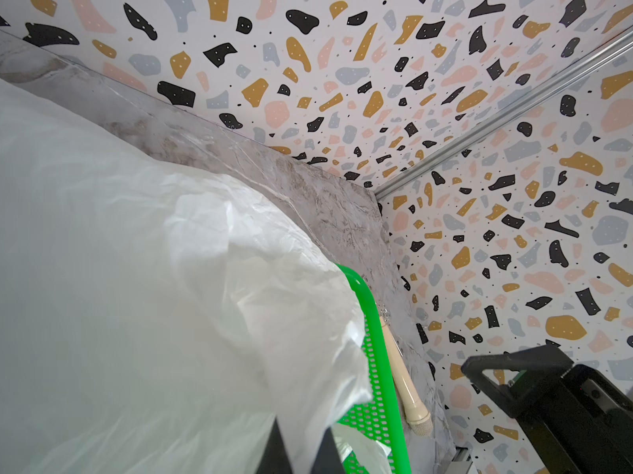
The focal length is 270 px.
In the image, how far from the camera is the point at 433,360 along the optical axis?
31.21 inches

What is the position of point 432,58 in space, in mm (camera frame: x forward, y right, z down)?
(518, 214, -309)

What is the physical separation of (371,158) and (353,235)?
218mm

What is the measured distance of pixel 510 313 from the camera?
700mm

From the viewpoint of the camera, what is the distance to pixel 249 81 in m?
0.45

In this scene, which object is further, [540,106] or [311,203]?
[540,106]

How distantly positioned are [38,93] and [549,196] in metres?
0.96

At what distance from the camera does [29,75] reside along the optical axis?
0.29 m

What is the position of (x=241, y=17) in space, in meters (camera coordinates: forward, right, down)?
(0.369, -0.103, -0.278)

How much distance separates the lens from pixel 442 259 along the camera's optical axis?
80.4 centimetres

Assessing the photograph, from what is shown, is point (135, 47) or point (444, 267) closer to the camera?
point (135, 47)

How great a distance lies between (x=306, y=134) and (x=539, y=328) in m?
0.71

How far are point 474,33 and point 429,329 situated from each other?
67.8 centimetres

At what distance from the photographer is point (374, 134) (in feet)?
2.19

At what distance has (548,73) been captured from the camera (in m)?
0.64

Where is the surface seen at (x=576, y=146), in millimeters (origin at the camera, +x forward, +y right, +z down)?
(648, 596, -194)

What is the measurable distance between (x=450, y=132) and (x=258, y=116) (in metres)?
0.52

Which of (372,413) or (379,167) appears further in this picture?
(379,167)

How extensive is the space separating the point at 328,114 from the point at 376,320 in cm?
40.0

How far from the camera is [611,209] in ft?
2.01

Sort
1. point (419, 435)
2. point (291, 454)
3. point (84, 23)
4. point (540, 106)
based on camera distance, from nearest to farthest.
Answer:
1. point (291, 454)
2. point (84, 23)
3. point (419, 435)
4. point (540, 106)

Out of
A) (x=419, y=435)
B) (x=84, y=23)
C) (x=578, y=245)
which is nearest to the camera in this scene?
(x=84, y=23)

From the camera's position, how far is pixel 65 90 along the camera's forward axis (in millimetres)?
313
